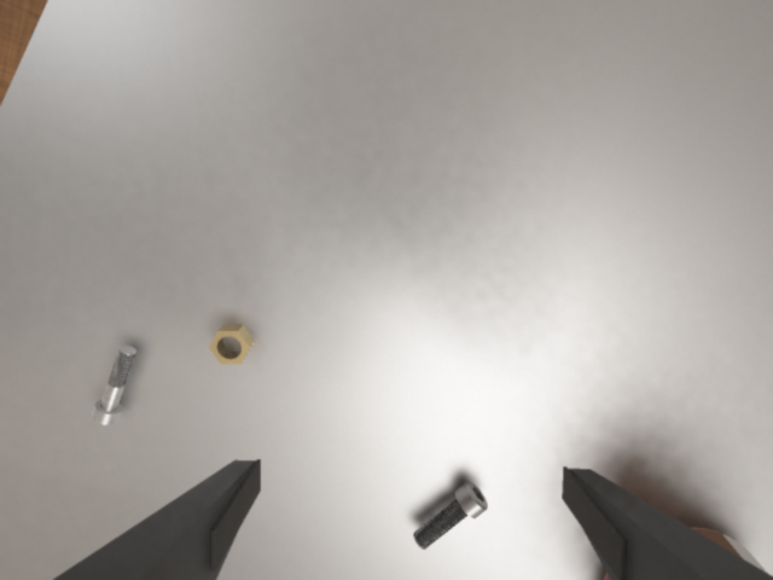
How far from the tips of my gripper is the spot at pixel (569, 39)? Give it in inches. A rough figure will do.
Answer:
6 inches
how far from the bolt at (452, 515) are the gripper tips right now
Give it in inches. A rough figure will do.
Answer:
2 inches
side-to-side offset of the nut at (226, 353) from fingertips
Give it in inches. A rough figure will do.
Answer:
left: 3 inches
How long is a straight line from the fingertips to the bolt at (115, 388)? Give it in inches. A rough figure will do.
Answer:
4 inches
Before grasping the spot at pixel (97, 412), should you move the gripper right?
Answer:
no
I need to center on the spot at pixel (343, 208). Shift left or right?
Answer:
left
